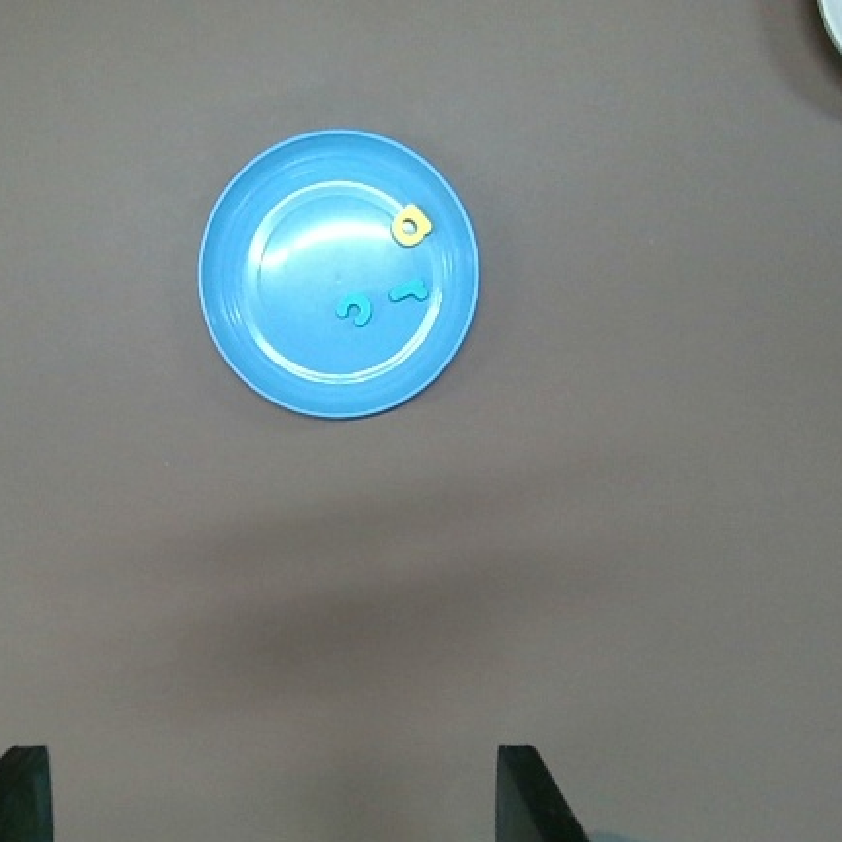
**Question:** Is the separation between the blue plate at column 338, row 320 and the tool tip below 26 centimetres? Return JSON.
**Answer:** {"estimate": false}

